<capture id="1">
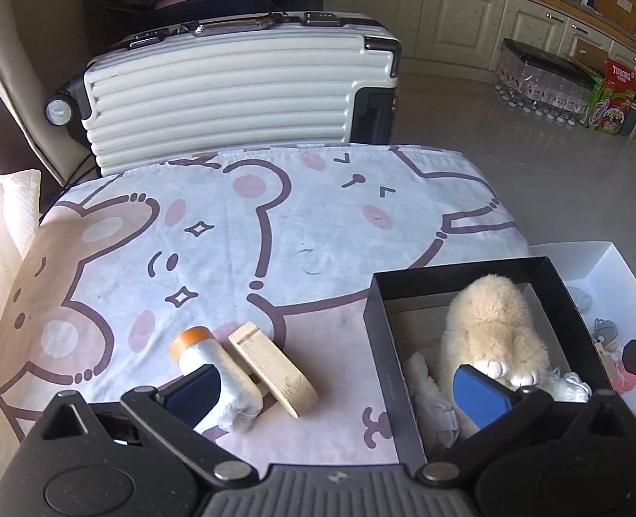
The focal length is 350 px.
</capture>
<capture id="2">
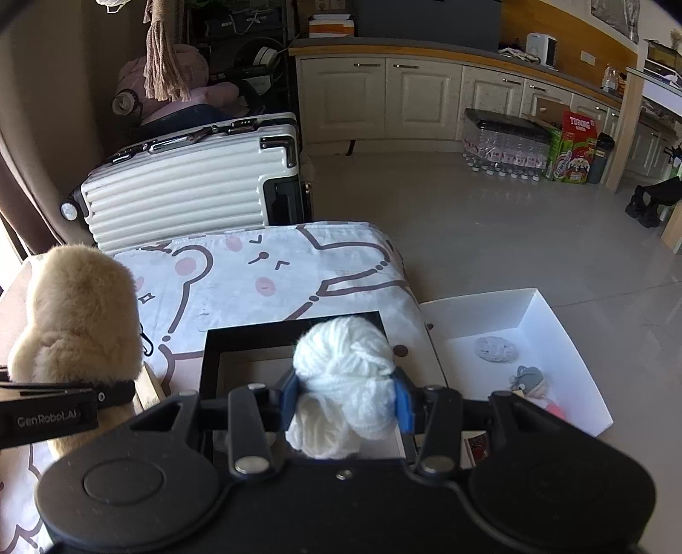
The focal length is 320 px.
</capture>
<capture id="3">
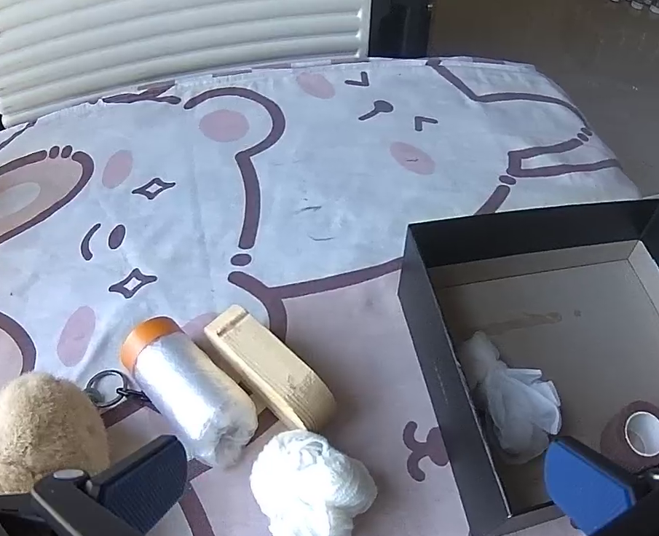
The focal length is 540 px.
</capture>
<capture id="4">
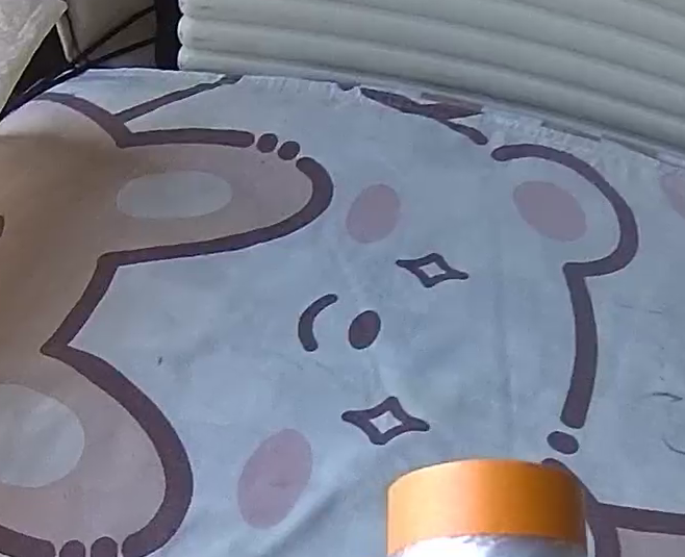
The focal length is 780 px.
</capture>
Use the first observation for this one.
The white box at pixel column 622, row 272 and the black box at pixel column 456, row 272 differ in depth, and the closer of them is the black box.
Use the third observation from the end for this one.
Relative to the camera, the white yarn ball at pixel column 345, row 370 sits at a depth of 12.4 cm.
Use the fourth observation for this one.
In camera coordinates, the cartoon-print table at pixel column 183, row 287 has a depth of 39.9 cm.
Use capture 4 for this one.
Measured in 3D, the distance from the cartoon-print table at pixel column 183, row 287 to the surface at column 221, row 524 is 13.6 cm.
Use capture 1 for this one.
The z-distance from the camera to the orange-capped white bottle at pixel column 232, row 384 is 26.6 cm.
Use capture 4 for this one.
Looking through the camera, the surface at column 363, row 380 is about 36.3 cm away.
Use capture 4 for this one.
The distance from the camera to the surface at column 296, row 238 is 42.8 cm.
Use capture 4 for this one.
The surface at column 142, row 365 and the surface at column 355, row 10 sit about 27.3 cm from each other.
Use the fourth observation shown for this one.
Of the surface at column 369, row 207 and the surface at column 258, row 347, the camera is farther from the surface at column 369, row 207.
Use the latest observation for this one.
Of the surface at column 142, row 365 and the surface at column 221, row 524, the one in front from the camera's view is the surface at column 221, row 524.
